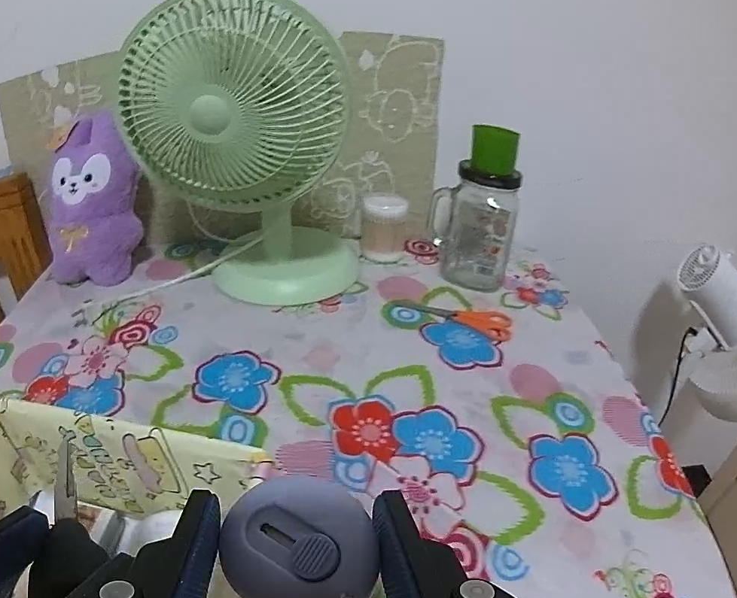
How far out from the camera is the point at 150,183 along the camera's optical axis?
572 mm

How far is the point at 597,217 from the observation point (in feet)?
2.19

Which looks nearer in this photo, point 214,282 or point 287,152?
point 287,152

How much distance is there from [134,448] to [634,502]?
0.35 metres

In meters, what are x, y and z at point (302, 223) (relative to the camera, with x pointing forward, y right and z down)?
(0.633, -0.089, -0.106)

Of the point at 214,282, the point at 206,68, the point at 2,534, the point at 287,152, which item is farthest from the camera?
the point at 214,282

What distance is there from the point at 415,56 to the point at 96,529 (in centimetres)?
59.0

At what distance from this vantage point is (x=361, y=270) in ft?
1.84

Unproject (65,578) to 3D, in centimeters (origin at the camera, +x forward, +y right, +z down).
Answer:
(9.4, -8.6, 7.8)

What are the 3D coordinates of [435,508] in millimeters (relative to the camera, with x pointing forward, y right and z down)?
(286, 48, 137)

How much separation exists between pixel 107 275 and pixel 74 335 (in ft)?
0.35

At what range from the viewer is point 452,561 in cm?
8.5

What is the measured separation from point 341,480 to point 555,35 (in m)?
0.60

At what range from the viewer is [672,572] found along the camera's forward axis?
0.24 m

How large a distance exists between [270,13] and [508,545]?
1.374 ft

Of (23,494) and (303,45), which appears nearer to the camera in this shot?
(23,494)

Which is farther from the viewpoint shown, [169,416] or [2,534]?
[169,416]

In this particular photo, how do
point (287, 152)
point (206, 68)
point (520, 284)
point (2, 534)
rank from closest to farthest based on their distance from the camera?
point (2, 534)
point (206, 68)
point (287, 152)
point (520, 284)

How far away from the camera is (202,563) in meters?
0.09

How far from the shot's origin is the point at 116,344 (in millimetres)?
416

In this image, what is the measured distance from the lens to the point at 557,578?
242 millimetres

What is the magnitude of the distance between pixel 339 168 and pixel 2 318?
610mm

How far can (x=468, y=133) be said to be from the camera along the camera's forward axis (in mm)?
590
